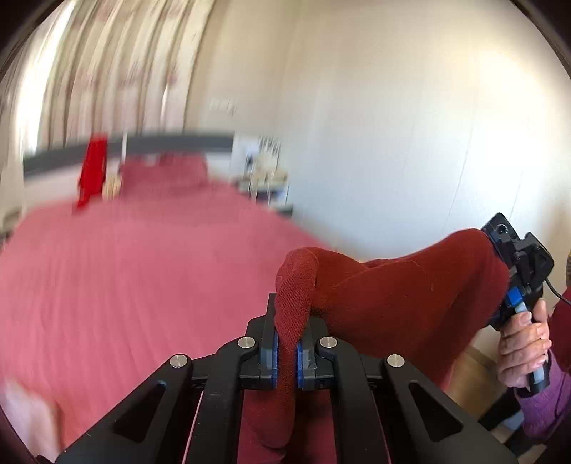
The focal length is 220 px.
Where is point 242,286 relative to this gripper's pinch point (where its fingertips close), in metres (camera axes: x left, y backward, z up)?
(0.138, -0.552, -0.118)

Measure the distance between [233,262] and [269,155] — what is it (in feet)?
4.92

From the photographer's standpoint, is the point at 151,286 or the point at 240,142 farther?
the point at 240,142

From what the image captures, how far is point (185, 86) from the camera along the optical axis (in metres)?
1.30

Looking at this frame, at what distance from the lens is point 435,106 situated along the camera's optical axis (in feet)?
3.10

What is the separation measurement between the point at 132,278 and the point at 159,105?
1.42 metres

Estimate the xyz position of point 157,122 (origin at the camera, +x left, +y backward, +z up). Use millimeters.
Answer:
(995, -1321, 904)

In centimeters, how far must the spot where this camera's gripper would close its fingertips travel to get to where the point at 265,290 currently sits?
57.4

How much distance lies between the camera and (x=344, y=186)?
1626mm

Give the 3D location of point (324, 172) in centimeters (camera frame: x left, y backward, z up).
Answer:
(-32.2, -173.3, 55.0)

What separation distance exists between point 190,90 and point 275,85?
2.806 ft

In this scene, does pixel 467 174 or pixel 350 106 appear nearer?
pixel 467 174

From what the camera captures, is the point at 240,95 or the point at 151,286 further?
the point at 240,95

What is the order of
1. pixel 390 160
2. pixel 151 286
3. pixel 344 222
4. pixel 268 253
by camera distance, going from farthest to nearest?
pixel 344 222 → pixel 390 160 → pixel 268 253 → pixel 151 286

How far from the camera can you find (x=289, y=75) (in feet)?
5.48

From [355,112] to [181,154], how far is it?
1402 mm

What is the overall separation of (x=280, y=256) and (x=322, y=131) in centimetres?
125.5

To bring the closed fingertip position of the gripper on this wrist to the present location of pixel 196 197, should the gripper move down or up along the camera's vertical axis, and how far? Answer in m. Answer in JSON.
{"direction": "up", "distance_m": 0.317}

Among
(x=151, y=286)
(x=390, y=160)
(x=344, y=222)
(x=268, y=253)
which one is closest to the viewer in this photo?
(x=151, y=286)

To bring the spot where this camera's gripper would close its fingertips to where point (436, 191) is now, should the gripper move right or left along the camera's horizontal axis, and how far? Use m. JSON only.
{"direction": "right", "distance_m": 0.950}

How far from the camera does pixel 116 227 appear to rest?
833mm

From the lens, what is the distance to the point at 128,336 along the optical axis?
1.325ft

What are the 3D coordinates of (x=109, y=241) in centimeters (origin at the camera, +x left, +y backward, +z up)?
(76.5, -72.3, -1.1)

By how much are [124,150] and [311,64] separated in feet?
5.62

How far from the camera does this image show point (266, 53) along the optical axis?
1517 millimetres

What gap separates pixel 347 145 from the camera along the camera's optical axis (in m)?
1.51

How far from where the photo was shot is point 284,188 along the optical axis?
2065mm
